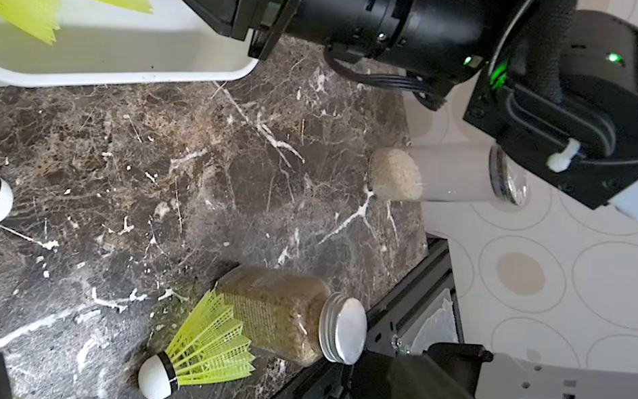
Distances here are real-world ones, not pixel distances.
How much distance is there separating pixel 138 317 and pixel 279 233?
6.89 inches

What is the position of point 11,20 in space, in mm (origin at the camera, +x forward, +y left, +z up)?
(219, 178, 95)

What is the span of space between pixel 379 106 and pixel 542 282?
0.328 m

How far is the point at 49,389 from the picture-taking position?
27.6cm

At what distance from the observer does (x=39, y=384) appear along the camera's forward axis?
0.889 feet

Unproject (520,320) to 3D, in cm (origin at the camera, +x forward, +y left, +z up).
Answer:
(80.0, -27.4, -15.3)

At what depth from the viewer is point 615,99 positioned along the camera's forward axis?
23.9 cm

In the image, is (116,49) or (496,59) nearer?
(496,59)

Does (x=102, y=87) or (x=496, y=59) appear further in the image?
(x=102, y=87)

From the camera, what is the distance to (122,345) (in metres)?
0.322

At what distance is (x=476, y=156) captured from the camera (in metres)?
0.566

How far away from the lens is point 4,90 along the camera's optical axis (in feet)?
0.786

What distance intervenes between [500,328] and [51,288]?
2.298ft

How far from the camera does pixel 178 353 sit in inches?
13.21

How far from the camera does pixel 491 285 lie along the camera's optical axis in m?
0.807

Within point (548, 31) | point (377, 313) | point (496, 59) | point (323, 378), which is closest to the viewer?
point (548, 31)

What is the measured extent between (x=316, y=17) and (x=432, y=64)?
6.7cm

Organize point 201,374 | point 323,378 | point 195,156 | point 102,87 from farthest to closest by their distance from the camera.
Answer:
1. point 323,378
2. point 195,156
3. point 201,374
4. point 102,87

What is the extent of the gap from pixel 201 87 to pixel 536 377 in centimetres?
35.5

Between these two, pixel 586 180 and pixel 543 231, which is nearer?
pixel 586 180

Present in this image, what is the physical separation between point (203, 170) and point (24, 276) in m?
0.166

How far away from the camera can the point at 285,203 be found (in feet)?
1.577

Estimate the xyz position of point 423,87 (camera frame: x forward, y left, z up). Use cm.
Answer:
(27.2, -5.5, 6.0)
